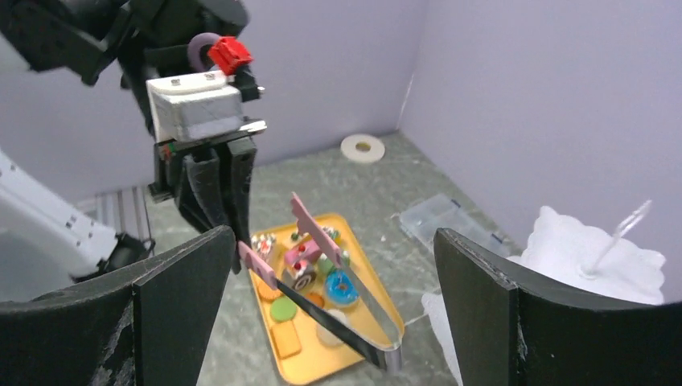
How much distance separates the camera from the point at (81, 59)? 25.9 cm
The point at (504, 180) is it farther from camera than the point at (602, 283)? yes
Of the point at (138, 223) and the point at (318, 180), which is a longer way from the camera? the point at (318, 180)
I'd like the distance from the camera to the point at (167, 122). 20.1 cm
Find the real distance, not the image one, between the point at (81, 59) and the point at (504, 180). 75.4 cm
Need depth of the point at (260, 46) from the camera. 71.3 cm
